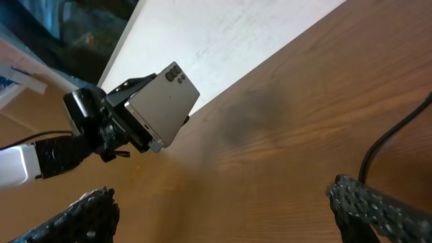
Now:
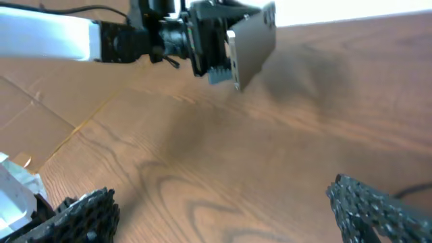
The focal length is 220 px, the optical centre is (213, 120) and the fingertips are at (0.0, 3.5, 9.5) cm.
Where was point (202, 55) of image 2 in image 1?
[134, 132]
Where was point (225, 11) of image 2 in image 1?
[131, 90]
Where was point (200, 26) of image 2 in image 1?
[118, 111]
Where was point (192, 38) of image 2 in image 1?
[119, 124]
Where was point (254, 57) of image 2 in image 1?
[171, 111]
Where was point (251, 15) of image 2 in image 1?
[150, 81]
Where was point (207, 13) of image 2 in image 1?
[117, 98]
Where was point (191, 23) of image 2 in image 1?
[110, 113]
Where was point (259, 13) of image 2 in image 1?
[158, 77]
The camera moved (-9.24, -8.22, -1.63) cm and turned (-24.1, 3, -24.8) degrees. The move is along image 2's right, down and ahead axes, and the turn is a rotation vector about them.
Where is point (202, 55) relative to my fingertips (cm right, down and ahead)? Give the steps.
Same point in image 1: (134, 132)
Lens distortion: small
With the camera's turn undone = (134, 132) rotated by (24.1, -3, 24.8) degrees = (136, -5)
Disparity in x = 136 - 202 = -66 px
Pixels from centre = 136 - 213 = -77 px
Depth = (focal length · move right - pixels from centre · move ahead) / disparity = (220 · (-9.24) - (-77) · (-1.63)) / (-66) = (-2032.8 - 125.51) / (-66) = -2158.31 / (-66) = 32.7 cm
Right of the camera ≈ -1.7 cm
Down from the camera ≈ -9.8 cm
Offset = (right, down, depth) - fingertips = (-1.7, -9.8, 32.7) - (0.0, 3.5, 9.5) = (-1.7, -13.3, 23.2) cm
Between the fingers? no
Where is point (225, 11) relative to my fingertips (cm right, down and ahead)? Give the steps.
Same point in image 1: (131, 90)
Lens distortion: small
With the camera's turn undone = (131, 90) rotated by (24.1, -3, 24.8) degrees = (147, -61)
Disparity in x = 147 - 225 = -78 px
Pixels from centre = 147 - 213 = -66 px
Depth = (focal length · move right - pixels from centre · move ahead) / disparity = (220 · (-9.24) - (-66) · (-1.63)) / (-78) = (-2032.8 - 107.58) / (-78) = -2140.38 / (-78) = 27.4 cm
Right of the camera ≈ 1.4 cm
Down from the camera ≈ -13.7 cm
Offset = (right, down, depth) - fingertips = (1.4, -13.7, 27.4) - (0.0, 3.5, 9.5) = (1.4, -17.2, 17.9) cm
Between the fingers? no
